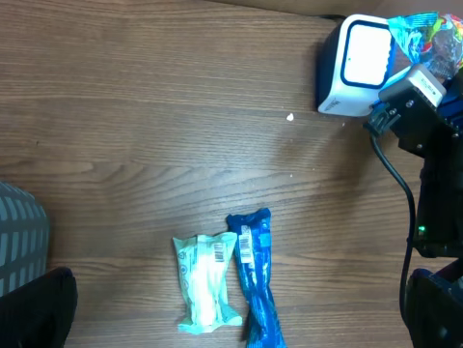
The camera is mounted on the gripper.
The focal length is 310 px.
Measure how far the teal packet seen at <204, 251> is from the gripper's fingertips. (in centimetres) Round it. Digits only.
32
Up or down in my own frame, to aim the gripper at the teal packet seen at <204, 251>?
down
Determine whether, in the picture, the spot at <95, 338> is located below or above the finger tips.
Below.
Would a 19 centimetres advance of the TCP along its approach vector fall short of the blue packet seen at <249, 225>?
Yep.
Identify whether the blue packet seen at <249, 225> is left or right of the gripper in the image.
right
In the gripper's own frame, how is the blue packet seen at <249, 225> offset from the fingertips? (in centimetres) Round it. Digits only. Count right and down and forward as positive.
2, 18, 28
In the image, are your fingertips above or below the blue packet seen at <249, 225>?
Below.
